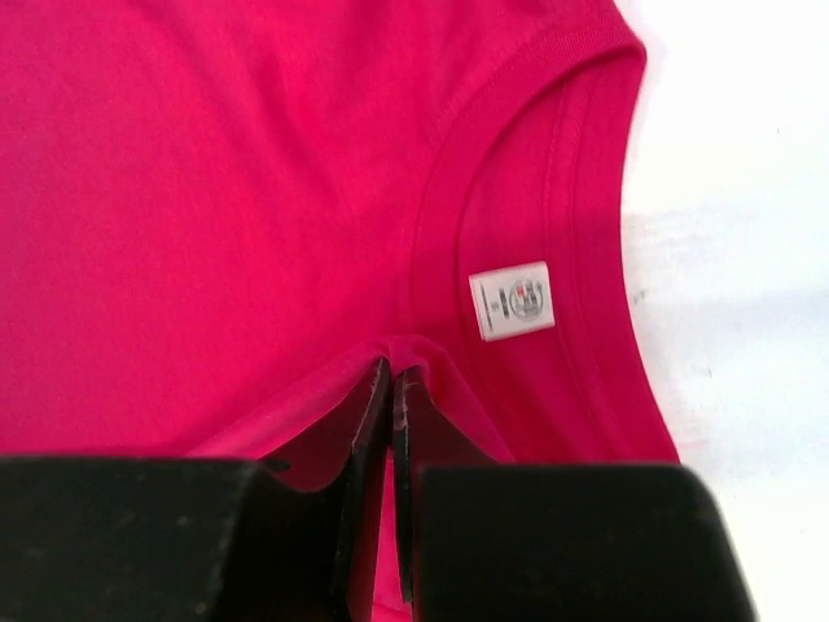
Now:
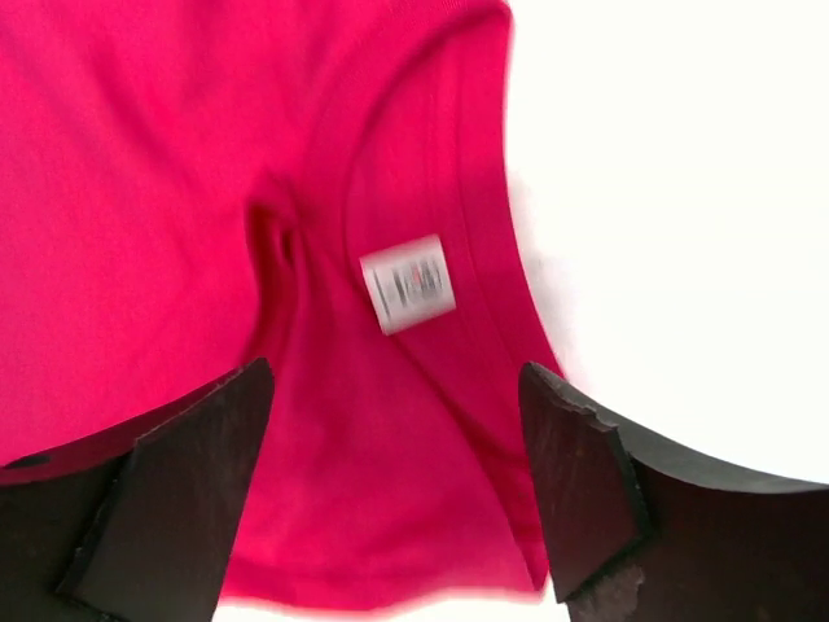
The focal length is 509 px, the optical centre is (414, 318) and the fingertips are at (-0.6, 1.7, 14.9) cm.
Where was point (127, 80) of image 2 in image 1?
[283, 91]
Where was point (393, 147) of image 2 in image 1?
[514, 169]
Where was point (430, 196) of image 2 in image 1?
[544, 222]
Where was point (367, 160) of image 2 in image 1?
[487, 179]
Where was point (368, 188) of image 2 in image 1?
[486, 207]
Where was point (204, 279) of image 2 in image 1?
[324, 278]
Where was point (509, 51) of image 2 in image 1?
[640, 90]
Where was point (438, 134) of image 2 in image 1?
[559, 164]
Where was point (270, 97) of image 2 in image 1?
[406, 116]
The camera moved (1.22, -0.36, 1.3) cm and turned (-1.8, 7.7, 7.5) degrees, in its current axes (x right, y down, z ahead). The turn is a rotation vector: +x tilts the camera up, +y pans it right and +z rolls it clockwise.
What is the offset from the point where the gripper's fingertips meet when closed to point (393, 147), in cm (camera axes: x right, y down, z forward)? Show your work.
Match in image 1: (514, 169)
Lens distortion: small
Without the rotation = (514, 169) rotated by (1.8, -7.7, -7.5) degrees = (424, 146)
Shift in x = 424 - 393 = 31 px
Pixels from centre = 424 - 414 = 10 px
Depth = (focal length * move right - pixels from centre * move ahead) / shift = (509 * 1.22 - 10 * 1.3) / 31 = (620.98 - 13) / 31 = 607.98 / 31 = 19.6 cm
Right of the camera = (x - centre x) * depth / focal length = (393 - 414) * 19.6 / 509 = -0.8 cm
Down from the camera = (y - centre y) * depth / focal length = (147 - 318) * 19.6 / 509 = -6.6 cm
Offset = (right, down, depth) - fingertips = (-0.8, -6.6, 19.6) - (-0.6, 1.7, 14.9) = (-0.2, -8.3, 4.7) cm
Between the fingers? no
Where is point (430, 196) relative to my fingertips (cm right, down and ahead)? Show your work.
Match in image 1: (544, 222)
Lens distortion: small
Without the rotation = (544, 222) rotated by (1.8, -7.7, -7.5) degrees = (460, 196)
Shift in x = 460 - 430 = 30 px
Pixels from centre = 460 - 414 = 46 px
Depth = (focal length * move right - pixels from centre * move ahead) / shift = (509 * 1.22 - 46 * 1.3) / 30 = (620.98 - 59.8) / 30 = 561.18 / 30 = 18.7 cm
Right of the camera = (x - centre x) * depth / focal length = (430 - 414) * 18.7 / 509 = 0.6 cm
Down from the camera = (y - centre y) * depth / focal length = (196 - 318) * 18.7 / 509 = -4.5 cm
Offset = (right, down, depth) - fingertips = (0.6, -4.5, 18.7) - (-0.6, 1.7, 14.9) = (1.2, -6.2, 3.8) cm
Between the fingers? no
